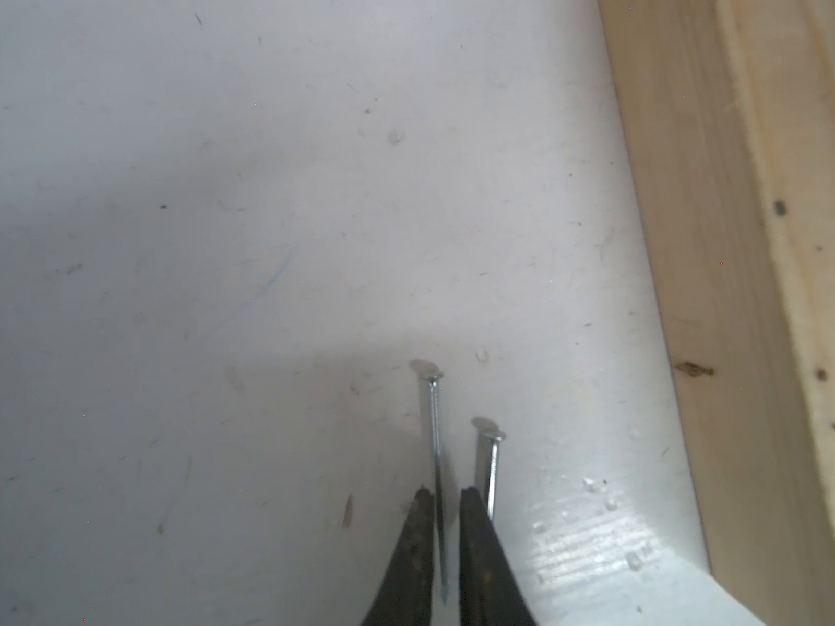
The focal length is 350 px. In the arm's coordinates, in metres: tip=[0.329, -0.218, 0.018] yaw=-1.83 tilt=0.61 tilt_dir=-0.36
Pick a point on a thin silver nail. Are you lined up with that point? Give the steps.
Thin silver nail: at (434, 433)
Spot straight below the gripper: (443, 494)
Offset right in the picture ≈ -0.002 m
Offset up in the picture ≈ 0.016 m
Picture right, in the arm's axes = (cos(yaw), sin(yaw)) = (cos(-1.83), sin(-1.83)) = (-0.256, -0.967)
Picture up, in the arm's axes = (-sin(yaw), cos(yaw)) = (0.967, -0.256)
Move = offset right × picture right + offset up × picture up = -0.002 × (-0.256, -0.967) + 0.016 × (0.967, -0.256) = (0.016, -0.002) m
New position = tip + move = (0.329, -0.218) + (0.016, -0.002) = (0.345, -0.220) m
Length of the move = √(0.016² + (-0.002)²) = 0.016 m
Lined up (within 0.02 m)? 0.016 < 0.02, so yes
